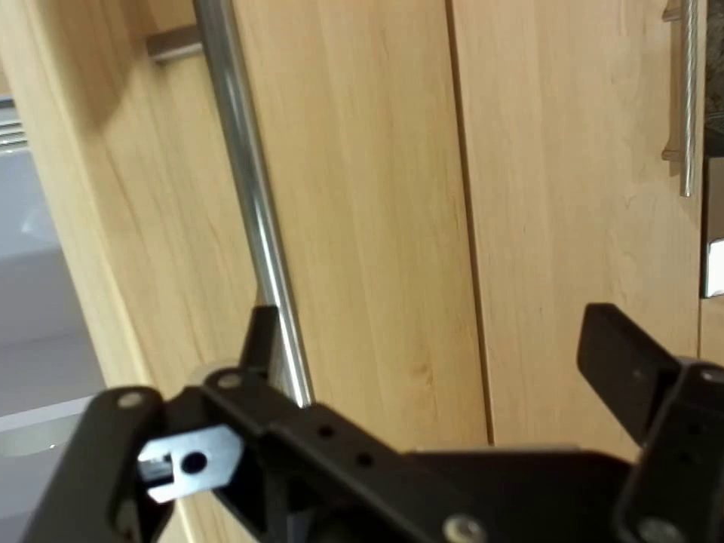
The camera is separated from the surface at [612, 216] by 56.2 cm.
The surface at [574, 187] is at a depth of 54.3 cm.
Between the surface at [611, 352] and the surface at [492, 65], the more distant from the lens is the surface at [492, 65].
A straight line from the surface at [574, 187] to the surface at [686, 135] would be 11.1 cm long.
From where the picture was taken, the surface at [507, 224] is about 53.7 cm away.
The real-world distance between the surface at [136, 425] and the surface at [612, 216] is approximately 55.1 cm.
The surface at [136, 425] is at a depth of 10.0 cm.
